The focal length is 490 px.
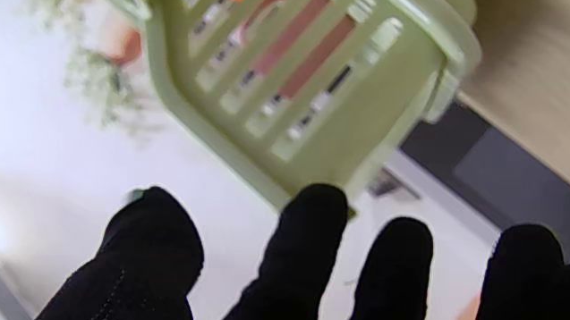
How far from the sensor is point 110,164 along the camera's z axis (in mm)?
867

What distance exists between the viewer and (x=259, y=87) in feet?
0.926

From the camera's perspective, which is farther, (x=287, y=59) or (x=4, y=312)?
(x=4, y=312)

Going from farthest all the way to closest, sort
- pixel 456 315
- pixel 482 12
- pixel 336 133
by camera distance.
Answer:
pixel 456 315 > pixel 482 12 > pixel 336 133

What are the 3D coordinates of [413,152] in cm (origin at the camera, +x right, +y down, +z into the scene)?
(18.8, -1.0, 71.1)

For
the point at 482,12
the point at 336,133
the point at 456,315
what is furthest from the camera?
the point at 456,315

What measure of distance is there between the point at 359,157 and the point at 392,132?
0.116 ft

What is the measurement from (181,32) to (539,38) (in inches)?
9.31

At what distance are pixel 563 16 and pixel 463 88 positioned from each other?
27.0 cm

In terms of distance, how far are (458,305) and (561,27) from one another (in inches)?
17.95

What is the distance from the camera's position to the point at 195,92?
0.934ft

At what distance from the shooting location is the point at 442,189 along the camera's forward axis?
2.266 ft

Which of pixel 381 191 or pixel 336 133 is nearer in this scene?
pixel 336 133

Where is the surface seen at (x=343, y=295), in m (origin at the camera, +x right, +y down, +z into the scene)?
(0.088, 0.205, 0.724)

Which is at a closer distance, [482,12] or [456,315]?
[482,12]

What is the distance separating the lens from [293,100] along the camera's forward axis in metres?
0.279

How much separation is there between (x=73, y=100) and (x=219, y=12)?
678 millimetres

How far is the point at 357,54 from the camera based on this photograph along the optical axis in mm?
278

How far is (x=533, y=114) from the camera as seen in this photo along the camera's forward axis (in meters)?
0.454

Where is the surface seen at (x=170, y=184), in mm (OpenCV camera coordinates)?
(-194, 44, 845)

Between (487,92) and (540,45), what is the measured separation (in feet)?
0.561

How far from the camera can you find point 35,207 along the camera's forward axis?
88.2cm

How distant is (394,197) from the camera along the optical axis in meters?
0.718
